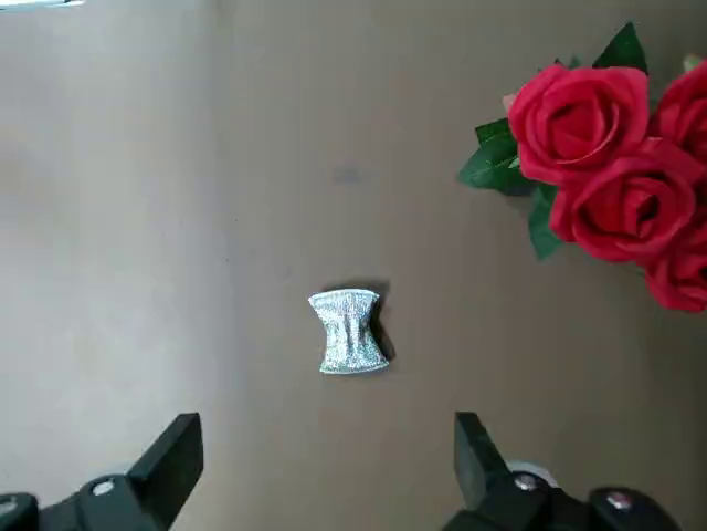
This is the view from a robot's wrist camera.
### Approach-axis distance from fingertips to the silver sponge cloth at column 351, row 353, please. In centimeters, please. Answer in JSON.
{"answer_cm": 41.4}

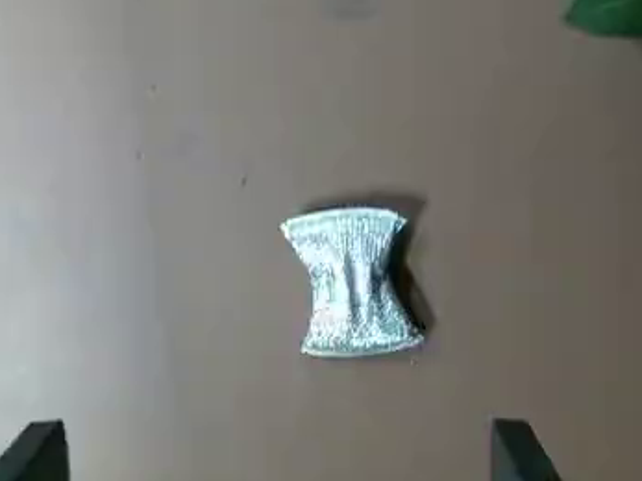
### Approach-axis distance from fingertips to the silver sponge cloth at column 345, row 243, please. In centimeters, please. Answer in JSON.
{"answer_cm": 38.3}

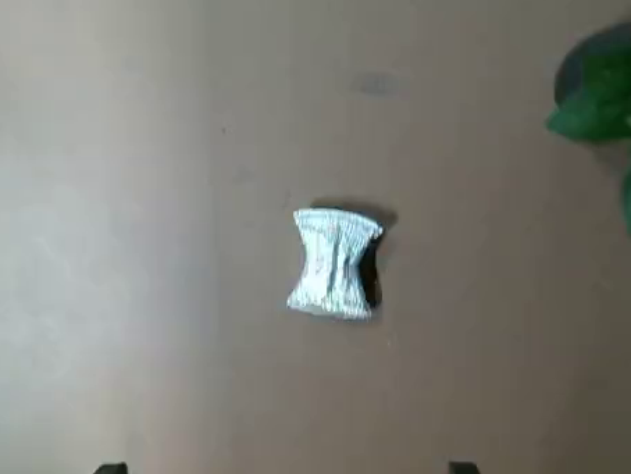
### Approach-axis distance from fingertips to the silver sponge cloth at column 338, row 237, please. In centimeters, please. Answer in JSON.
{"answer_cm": 42.8}

